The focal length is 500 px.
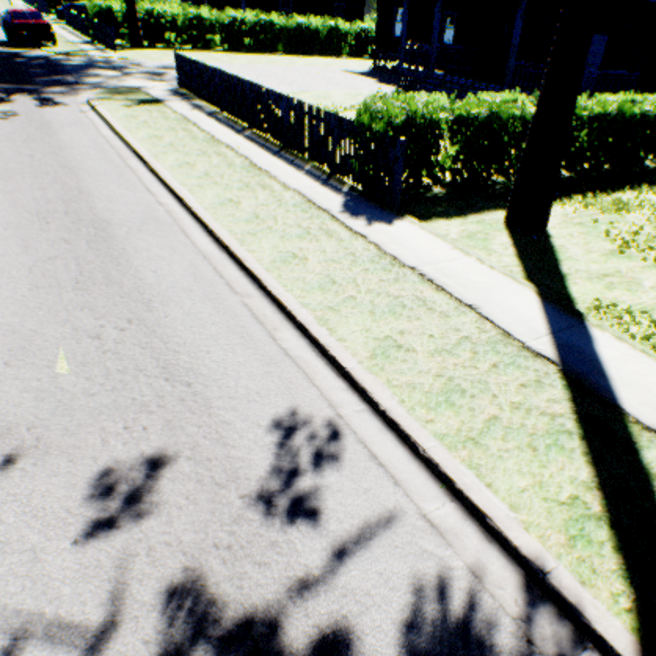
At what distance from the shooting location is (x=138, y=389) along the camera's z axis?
5016mm

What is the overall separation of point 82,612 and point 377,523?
6.41 feet

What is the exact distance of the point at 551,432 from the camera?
14.4 feet

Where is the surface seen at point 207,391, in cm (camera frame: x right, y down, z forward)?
(-114, 63, 501)

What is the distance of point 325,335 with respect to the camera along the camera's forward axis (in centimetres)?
574

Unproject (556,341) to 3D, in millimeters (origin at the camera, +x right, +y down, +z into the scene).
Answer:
(2750, 164, 5753)

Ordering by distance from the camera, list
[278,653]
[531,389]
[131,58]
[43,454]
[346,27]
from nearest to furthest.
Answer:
[278,653], [43,454], [531,389], [131,58], [346,27]

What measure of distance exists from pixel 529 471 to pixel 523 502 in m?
0.36

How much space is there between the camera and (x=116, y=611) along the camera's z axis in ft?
10.3

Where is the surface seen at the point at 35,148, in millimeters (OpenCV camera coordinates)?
(-6461, -3974, 12387)

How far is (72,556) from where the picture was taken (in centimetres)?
348

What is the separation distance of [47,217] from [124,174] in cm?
265

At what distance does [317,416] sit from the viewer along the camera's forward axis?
4.72 m

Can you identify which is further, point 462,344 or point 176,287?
point 176,287

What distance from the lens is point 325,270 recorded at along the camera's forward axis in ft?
23.6

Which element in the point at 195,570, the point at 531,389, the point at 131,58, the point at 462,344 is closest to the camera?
the point at 195,570

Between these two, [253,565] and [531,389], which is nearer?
[253,565]

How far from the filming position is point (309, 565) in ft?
11.1

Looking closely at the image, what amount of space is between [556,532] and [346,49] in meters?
44.9

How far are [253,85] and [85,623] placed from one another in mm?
14244

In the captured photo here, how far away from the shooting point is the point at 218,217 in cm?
884

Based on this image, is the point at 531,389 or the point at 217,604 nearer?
the point at 217,604

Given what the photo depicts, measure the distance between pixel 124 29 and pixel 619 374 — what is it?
3891cm
